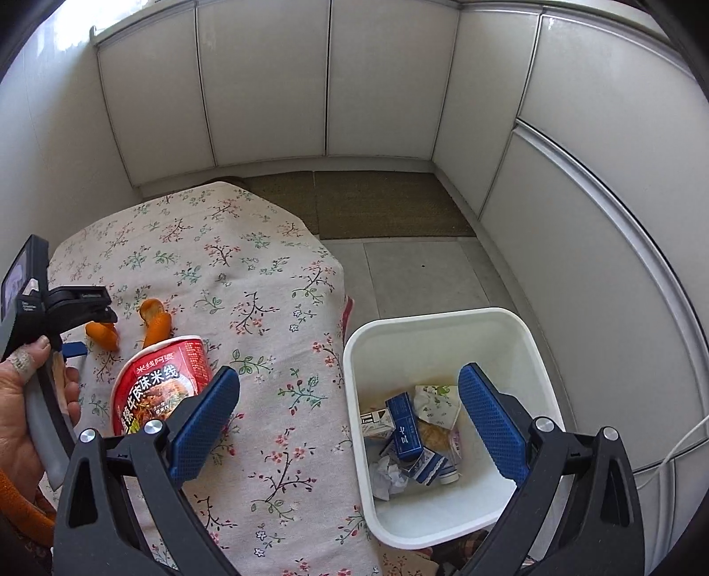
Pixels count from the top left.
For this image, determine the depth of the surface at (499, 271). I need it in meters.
Maybe 0.676 m.

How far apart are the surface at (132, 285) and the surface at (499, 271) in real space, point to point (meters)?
That's roughly 0.810 m.

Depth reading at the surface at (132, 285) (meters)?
Depth: 0.277 m.

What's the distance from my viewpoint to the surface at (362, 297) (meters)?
Depth: 0.620 m.

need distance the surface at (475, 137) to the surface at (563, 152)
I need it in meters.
Around 0.334 m, point to point.

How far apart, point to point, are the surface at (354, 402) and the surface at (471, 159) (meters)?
I'd say 0.744 m.

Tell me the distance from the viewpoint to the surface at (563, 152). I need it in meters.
That's 0.341 m.

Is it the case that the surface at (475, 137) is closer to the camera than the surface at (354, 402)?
no

